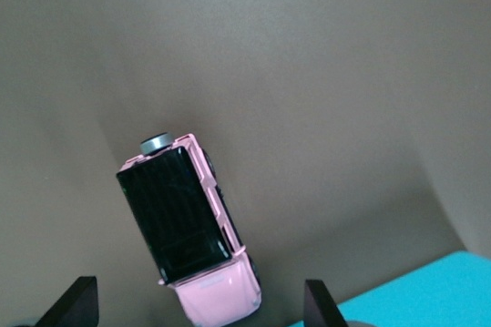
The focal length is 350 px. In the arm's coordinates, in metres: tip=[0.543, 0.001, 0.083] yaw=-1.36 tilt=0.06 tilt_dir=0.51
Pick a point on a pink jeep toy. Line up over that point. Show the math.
Pink jeep toy: pixel (173, 193)
Where the gripper would land: (208, 259)
Offset right in the picture ~ -0.019 m
Offset up in the picture ~ 0.038 m
Picture right, in the arm's axes = (cos(yaw), sin(yaw)) = (cos(-1.36), sin(-1.36)) = (0.209, -0.978)
Picture up, in the arm's axes = (-sin(yaw), cos(yaw)) = (0.978, 0.209)
Move = offset right * picture right + offset up * picture up = -0.019 * (0.209, -0.978) + 0.038 * (0.978, 0.209) = (0.033, 0.027) m
Target = tip + move = (0.543, 0.001) + (0.033, 0.027) = (0.576, 0.028) m
Distance to move = sqrt(0.033**2 + 0.027**2) = 0.043 m
Already lined up (within 0.02 m)? 0.043 >= 0.02, so no
